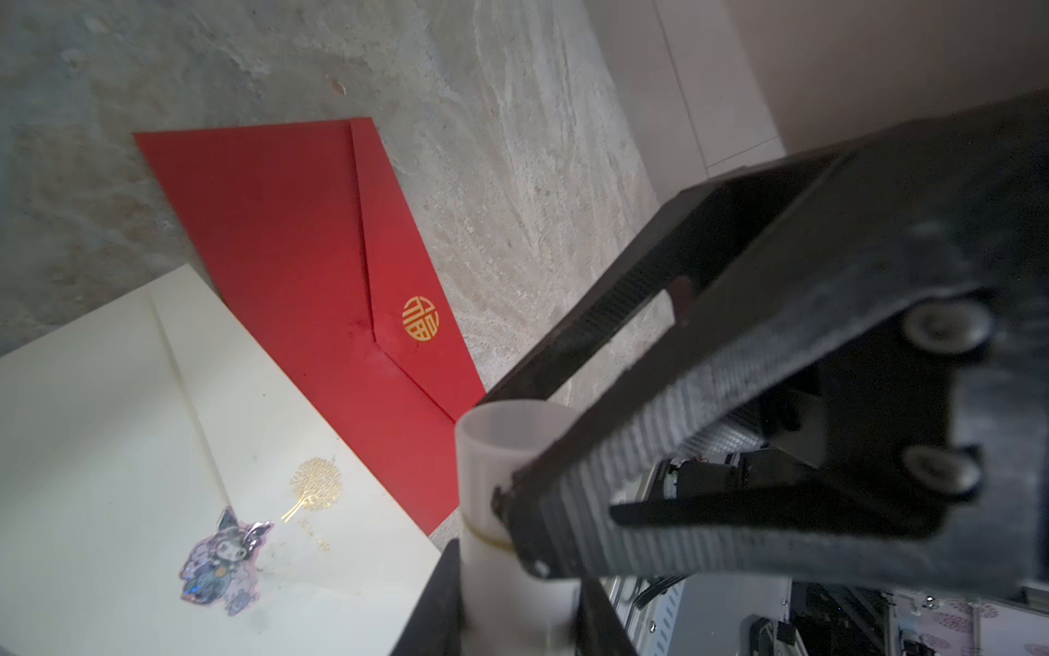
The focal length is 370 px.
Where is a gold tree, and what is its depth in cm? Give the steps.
Position in the image: (314, 488)
Endpoints: (300, 465), (316, 510)
Span in the image = sqrt((316 - 300)^2 + (510 - 465)^2) = 48 px
True span ≈ 2.2 cm
Distance from the camera = focal length * true span / span in the image = 370 * 2.2 / 48 = 17.0 cm
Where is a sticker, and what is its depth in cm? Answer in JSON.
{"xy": [224, 559], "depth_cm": 15.4}
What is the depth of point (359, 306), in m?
0.202
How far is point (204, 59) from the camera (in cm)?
16.7
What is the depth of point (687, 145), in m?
0.492
